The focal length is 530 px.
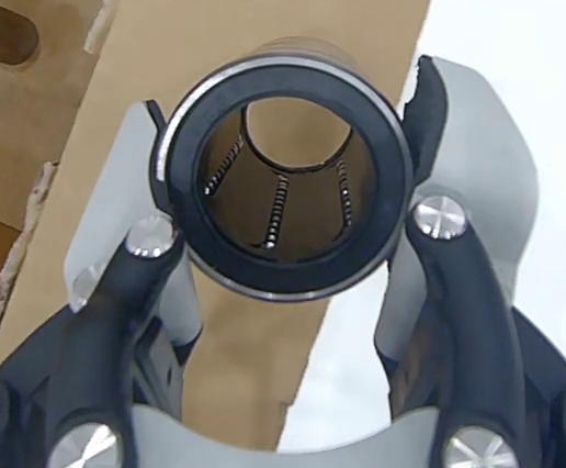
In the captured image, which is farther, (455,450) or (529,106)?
(529,106)

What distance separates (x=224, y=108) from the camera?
0.314ft

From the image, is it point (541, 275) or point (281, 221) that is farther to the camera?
point (541, 275)

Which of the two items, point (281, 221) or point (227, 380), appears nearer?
point (281, 221)

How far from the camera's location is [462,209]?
0.083 metres

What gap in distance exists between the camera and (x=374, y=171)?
3.77 inches

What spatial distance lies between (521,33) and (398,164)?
0.297 metres

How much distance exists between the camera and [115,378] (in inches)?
2.99

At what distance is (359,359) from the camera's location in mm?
373

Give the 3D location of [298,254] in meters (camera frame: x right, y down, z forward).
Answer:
(0.002, 0.004, 0.109)

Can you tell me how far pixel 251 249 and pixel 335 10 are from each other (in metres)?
0.120

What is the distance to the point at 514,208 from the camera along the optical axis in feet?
0.284

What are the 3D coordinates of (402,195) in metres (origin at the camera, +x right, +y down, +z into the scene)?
(0.020, -0.007, 0.095)

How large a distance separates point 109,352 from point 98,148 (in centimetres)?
15.0

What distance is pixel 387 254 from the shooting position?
0.101 metres

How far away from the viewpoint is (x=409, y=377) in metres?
0.087

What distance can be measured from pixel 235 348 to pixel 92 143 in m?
0.097

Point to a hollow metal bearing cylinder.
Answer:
(284, 184)
